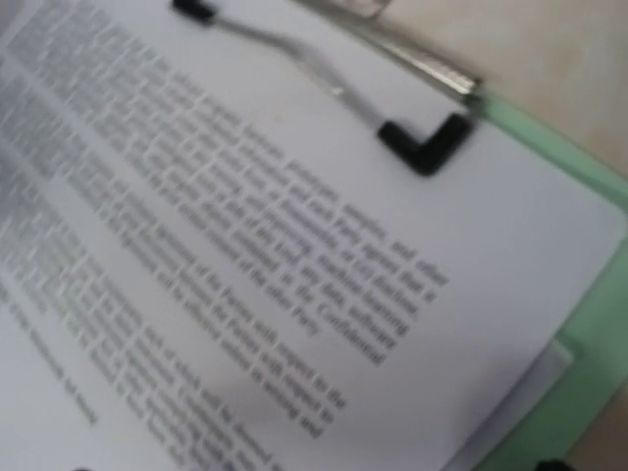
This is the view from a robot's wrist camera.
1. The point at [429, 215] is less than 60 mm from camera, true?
No.
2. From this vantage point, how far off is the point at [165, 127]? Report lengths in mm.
Estimated at 140 mm.
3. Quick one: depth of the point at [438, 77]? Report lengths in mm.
The camera is 118 mm from the point at [438, 77].
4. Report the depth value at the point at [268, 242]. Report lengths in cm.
Approximately 12.5 cm.
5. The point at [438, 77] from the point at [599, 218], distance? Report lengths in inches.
~2.0 in
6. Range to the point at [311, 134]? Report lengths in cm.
I'd estimate 12.5 cm.
